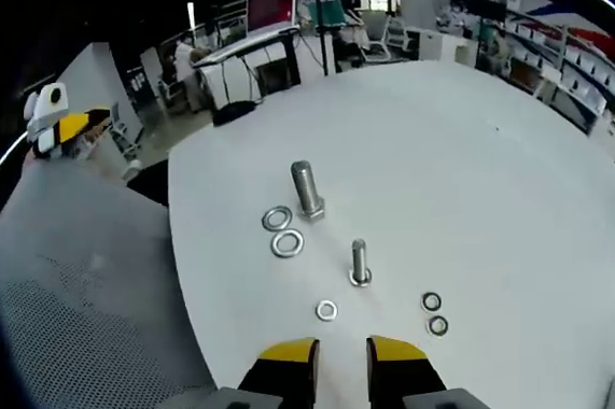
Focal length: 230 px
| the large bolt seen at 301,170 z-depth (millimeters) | 196 |
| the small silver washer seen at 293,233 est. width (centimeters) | 3.6 |
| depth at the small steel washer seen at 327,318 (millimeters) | 187 |
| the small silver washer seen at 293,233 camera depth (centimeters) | 23.9 |
